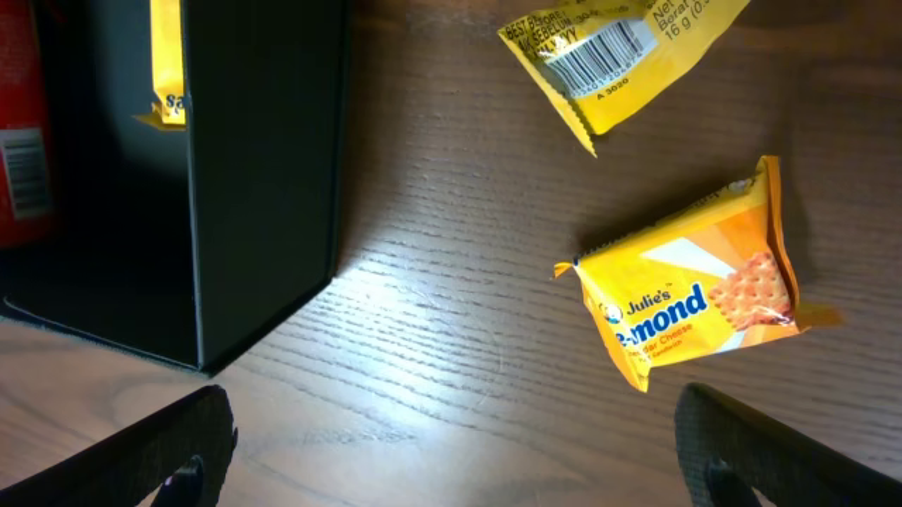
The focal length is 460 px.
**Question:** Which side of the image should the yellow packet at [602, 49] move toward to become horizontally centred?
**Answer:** left

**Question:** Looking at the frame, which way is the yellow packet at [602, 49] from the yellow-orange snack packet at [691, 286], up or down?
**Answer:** up

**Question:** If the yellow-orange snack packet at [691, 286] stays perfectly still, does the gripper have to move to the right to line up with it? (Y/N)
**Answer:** Y

